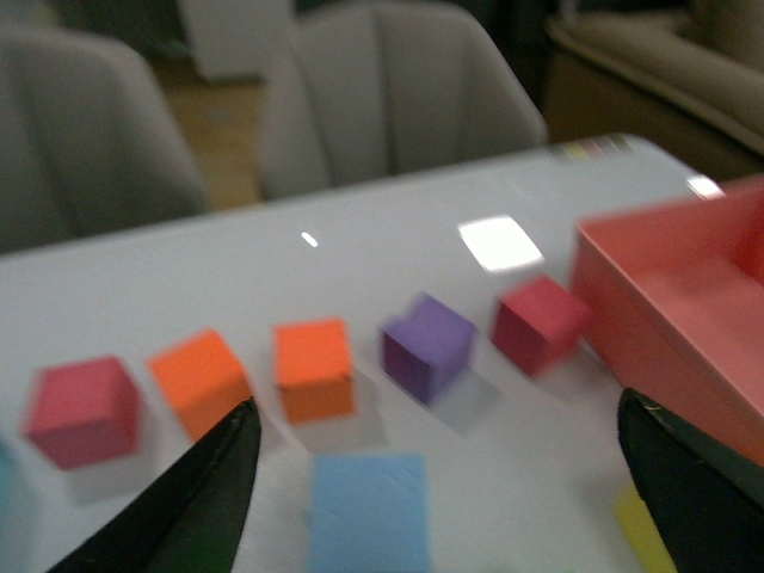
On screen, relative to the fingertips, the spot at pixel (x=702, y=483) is lower.
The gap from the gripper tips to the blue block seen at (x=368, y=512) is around 8.1in.
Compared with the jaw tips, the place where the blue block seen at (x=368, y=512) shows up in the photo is lower.
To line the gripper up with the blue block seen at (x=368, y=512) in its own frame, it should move 0.6in to the left and 7.1in down.
